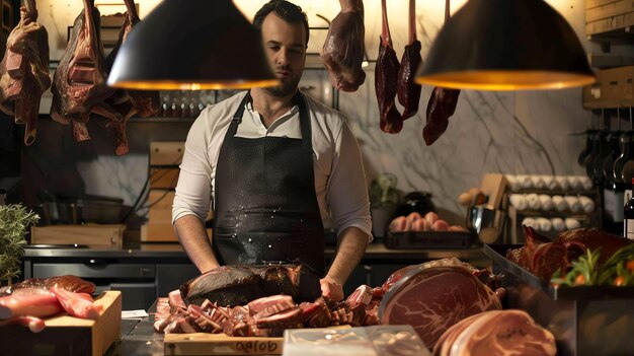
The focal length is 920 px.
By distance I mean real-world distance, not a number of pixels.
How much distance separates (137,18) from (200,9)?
1213mm

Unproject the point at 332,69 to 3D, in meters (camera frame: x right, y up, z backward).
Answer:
(0.06, 0.40, -3.41)

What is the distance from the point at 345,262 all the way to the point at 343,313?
3.34 ft

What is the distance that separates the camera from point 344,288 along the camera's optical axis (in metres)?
5.39

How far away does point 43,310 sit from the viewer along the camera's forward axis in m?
2.59

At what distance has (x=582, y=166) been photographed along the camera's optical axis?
6363mm

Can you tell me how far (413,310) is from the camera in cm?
268

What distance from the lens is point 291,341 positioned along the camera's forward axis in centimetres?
225

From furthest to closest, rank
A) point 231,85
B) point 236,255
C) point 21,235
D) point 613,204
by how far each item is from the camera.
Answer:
point 613,204
point 236,255
point 21,235
point 231,85

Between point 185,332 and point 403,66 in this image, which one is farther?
point 403,66

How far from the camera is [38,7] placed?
6105 mm

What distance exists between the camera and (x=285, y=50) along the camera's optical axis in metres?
3.76

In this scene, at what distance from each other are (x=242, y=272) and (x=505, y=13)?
48.4 inches

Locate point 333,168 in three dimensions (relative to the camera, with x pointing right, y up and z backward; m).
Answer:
(0.07, 0.04, -4.00)

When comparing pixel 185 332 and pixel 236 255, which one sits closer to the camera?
pixel 185 332

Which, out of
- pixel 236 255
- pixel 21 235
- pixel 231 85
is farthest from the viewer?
pixel 236 255

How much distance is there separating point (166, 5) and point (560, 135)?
15.3ft

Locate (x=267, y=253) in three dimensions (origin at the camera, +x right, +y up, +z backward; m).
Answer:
(-0.21, -0.32, -3.88)

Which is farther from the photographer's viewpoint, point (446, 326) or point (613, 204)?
point (613, 204)

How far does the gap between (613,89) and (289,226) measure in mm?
2746

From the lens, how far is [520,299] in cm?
276

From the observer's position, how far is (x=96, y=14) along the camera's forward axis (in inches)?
134

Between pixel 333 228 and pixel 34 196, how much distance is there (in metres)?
2.05
